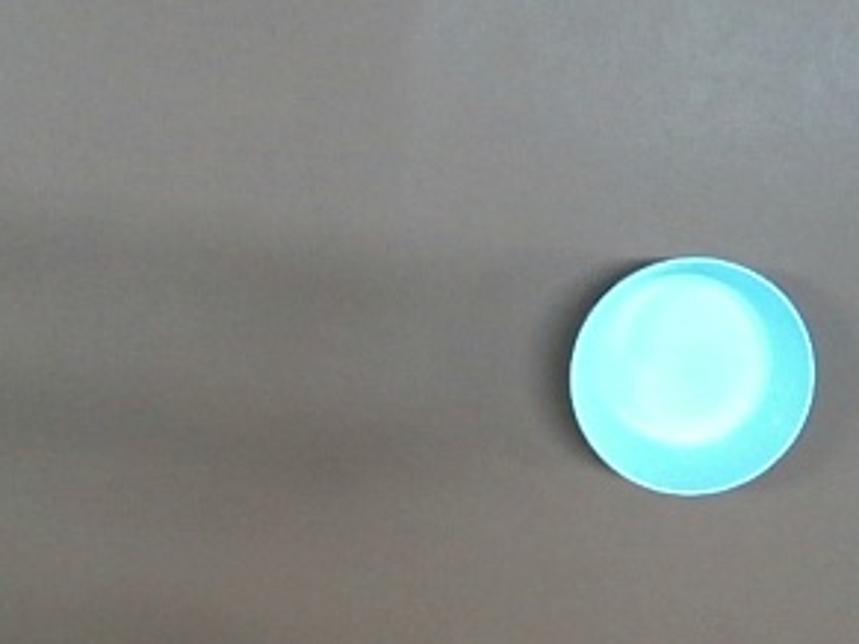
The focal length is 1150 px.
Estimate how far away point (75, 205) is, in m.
0.603
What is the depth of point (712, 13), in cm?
56.7
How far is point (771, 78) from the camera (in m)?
0.572
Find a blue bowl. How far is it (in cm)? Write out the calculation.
Pixel: (695, 358)
Edge pixels: (571, 376), (813, 376)
Size in the image = 813 − 571 = 242 px
Real size ≈ 12.1 cm
Distance from the camera = focal length × real size ÷ size in the image = 1150 × 12.1 ÷ 242 = 57.5 cm
